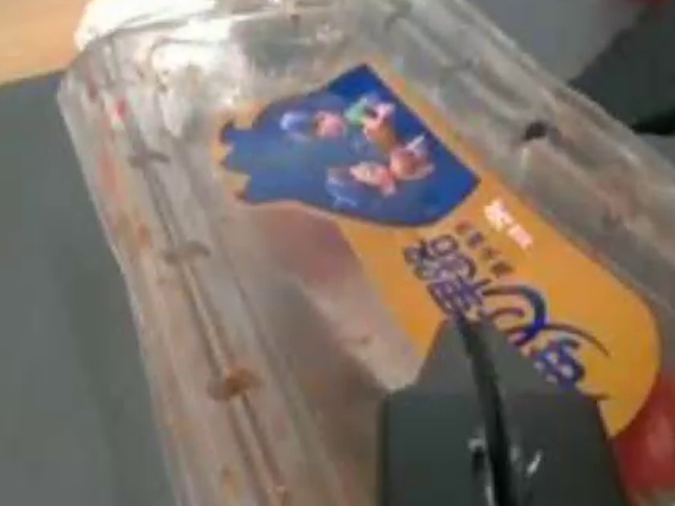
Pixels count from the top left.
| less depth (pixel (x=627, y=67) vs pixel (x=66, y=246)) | pixel (x=627, y=67) |
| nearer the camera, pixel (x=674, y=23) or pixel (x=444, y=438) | pixel (x=444, y=438) |
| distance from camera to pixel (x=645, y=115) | 179 millimetres |
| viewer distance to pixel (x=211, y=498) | 157 millimetres |
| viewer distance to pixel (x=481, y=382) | 127 millimetres |
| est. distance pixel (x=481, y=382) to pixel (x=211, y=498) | 62 millimetres |
